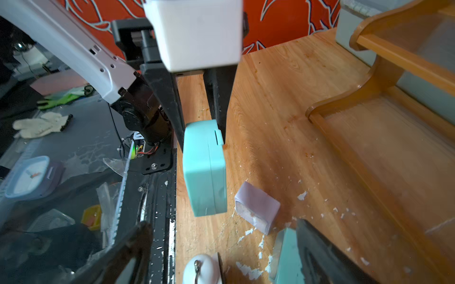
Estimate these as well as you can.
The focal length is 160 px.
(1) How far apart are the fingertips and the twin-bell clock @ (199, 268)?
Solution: 0.103 meters
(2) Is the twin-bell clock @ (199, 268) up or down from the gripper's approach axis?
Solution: down
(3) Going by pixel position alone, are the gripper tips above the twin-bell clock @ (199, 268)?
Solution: yes
